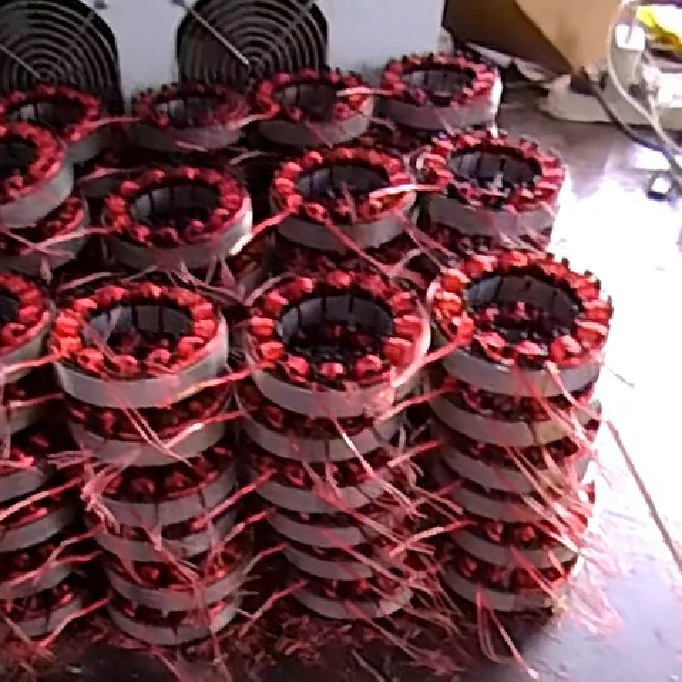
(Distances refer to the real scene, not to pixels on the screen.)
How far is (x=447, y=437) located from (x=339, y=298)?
9.3cm

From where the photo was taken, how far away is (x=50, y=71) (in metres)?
0.652

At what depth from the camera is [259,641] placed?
483 mm

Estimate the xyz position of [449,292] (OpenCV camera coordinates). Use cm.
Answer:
(5.1, -2.1, 43.1)

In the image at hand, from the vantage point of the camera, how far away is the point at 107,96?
0.674 metres

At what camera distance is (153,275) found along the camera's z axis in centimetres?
46.4

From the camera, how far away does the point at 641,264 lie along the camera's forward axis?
2.929 ft

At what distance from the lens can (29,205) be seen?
49.9 centimetres

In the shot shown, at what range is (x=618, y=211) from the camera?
37.37 inches

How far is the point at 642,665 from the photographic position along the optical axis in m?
0.484

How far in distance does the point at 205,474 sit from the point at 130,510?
0.045 metres

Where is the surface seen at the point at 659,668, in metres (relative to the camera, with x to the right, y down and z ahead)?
(0.178, 0.186, 0.482)

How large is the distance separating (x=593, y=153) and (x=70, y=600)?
0.787 m

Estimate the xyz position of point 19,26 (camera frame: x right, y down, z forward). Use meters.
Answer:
(-0.245, -0.234, 0.654)

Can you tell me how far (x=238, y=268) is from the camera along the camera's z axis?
51.6 cm

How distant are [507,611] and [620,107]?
69.0cm
